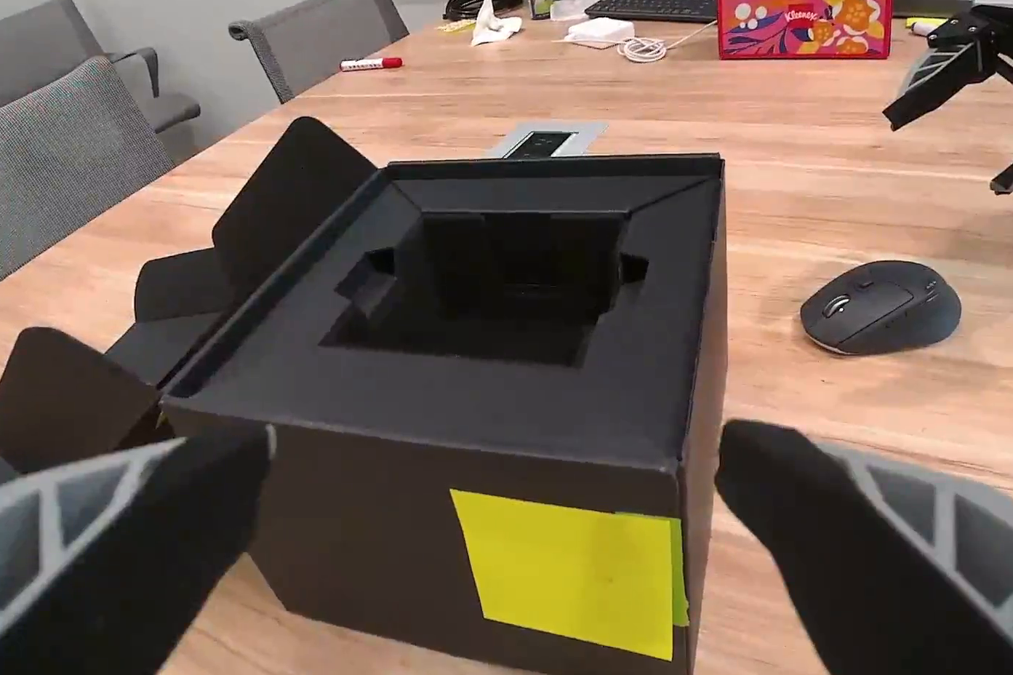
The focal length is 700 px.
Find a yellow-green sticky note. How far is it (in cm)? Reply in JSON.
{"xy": [574, 583], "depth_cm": 24.9}
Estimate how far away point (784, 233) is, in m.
0.582
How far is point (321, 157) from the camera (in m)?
0.466
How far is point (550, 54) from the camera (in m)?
1.160
